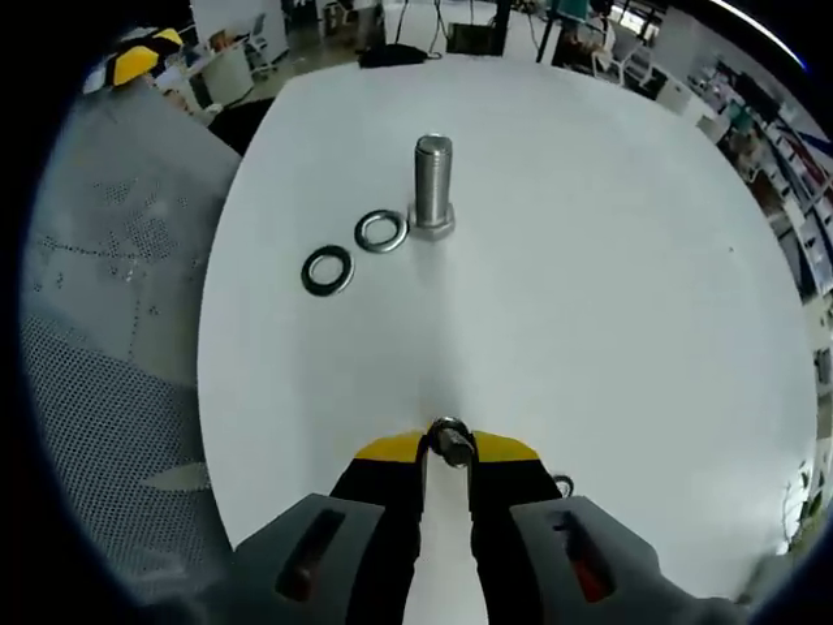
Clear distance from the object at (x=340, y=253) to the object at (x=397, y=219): 0.9 centimeters
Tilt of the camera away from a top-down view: 21 degrees
